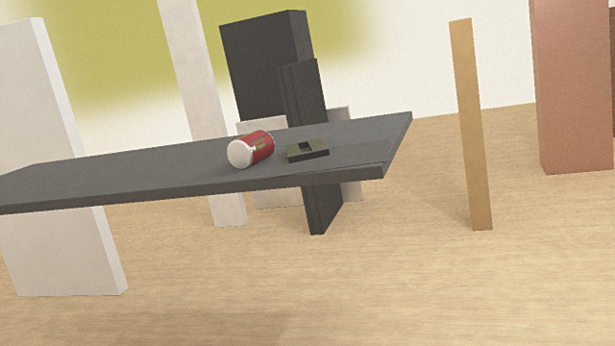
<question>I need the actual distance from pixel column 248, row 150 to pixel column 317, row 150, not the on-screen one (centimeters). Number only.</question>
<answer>16.1</answer>
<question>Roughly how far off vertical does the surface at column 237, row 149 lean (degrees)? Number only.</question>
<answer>0</answer>
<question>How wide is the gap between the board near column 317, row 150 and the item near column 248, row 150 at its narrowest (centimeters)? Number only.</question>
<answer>2.7</answer>
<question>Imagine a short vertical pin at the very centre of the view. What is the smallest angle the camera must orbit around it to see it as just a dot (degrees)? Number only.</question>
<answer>76</answer>
